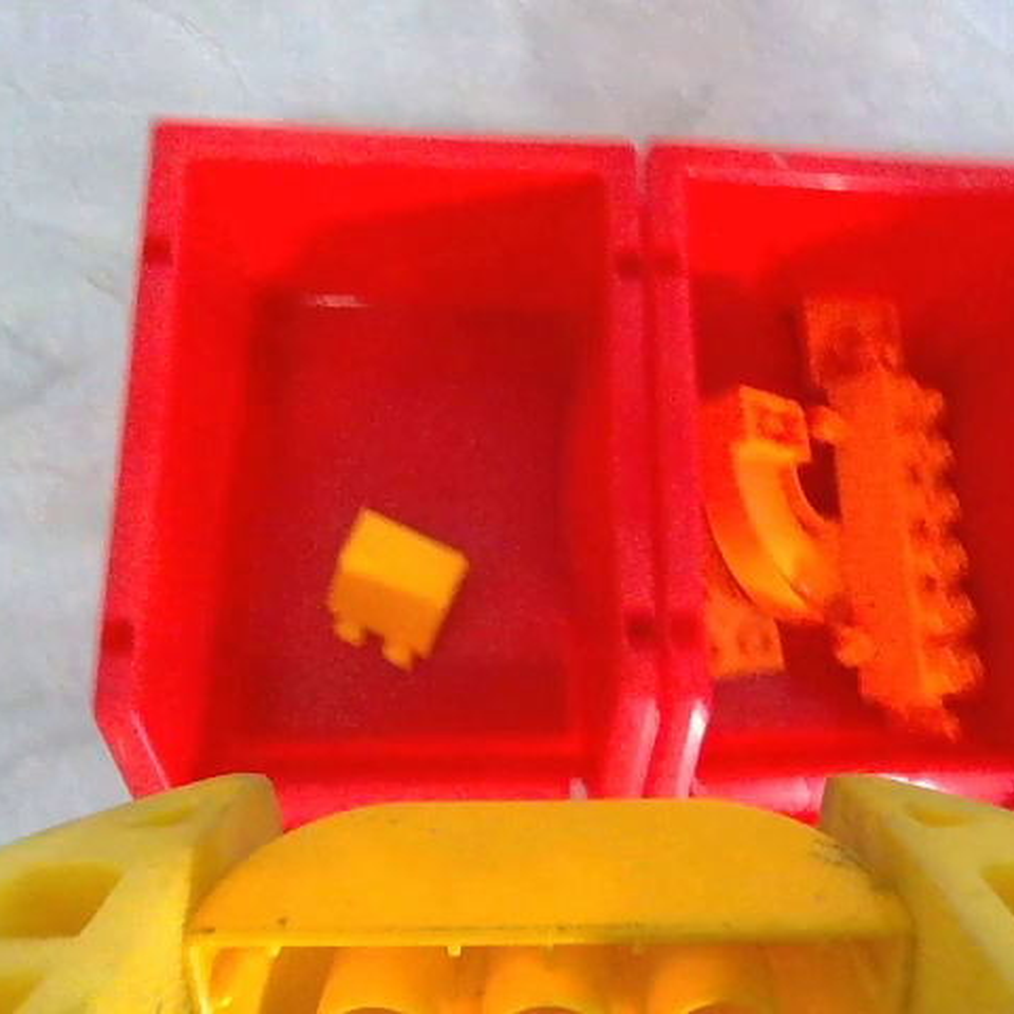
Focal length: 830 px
1. If a tool must reach the orange lego at (907,634) from the side facing the yellow plastic brick at (396,581), is that right or left, from the camera's view?
left
2. Taking x as the pixel column, increasing rightward, which object would argmin over x return: the orange lego at (907,634) or the yellow plastic brick at (396,581)?
the yellow plastic brick
